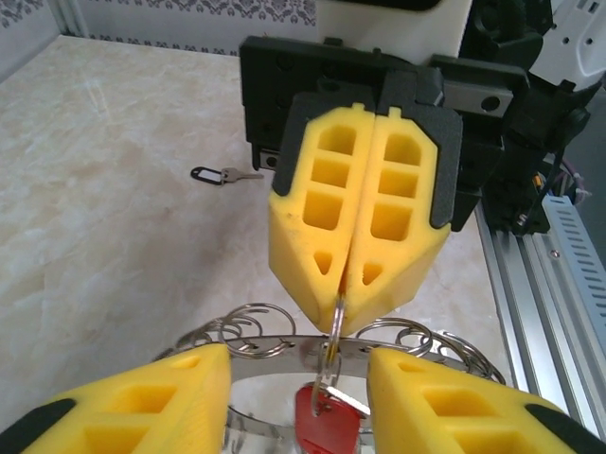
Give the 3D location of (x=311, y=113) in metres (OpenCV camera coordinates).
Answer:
(0.005, -0.036, 0.114)

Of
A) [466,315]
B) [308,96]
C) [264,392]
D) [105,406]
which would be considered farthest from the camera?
[466,315]

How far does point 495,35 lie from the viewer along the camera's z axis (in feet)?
0.654

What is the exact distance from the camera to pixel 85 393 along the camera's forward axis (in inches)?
2.65

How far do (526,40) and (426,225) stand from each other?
7.01 inches

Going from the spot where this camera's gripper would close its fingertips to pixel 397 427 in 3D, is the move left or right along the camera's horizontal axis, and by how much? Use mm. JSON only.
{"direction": "right", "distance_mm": 18}

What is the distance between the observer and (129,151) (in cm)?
48.6

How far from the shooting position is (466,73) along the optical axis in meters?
0.131

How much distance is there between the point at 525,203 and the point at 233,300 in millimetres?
359

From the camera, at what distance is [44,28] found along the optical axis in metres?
0.682

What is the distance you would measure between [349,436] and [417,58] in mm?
132

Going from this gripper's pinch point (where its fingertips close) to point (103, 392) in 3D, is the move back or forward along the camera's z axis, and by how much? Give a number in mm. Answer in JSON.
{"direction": "back", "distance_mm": 26}

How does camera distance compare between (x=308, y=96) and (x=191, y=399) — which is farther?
(x=308, y=96)

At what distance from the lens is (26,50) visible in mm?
641

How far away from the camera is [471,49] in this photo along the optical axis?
199mm

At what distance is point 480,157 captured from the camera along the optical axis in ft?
0.468

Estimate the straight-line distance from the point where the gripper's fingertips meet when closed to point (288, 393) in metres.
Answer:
0.234

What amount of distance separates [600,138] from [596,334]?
365 mm

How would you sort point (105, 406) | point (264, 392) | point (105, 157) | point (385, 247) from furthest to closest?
point (105, 157), point (264, 392), point (385, 247), point (105, 406)

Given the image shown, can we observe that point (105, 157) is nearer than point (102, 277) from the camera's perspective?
No

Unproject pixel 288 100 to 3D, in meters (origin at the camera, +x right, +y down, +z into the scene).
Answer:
(-0.003, -0.049, 0.140)

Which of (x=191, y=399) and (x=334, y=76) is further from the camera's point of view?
(x=334, y=76)

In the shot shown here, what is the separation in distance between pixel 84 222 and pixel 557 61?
51.0cm

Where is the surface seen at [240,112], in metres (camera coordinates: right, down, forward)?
(-0.085, -0.177, 0.557)

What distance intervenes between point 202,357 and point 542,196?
0.485 m

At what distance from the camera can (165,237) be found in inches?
15.76

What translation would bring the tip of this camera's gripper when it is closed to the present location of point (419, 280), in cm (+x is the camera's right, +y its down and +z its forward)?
(3.5, -2.0, 1.5)
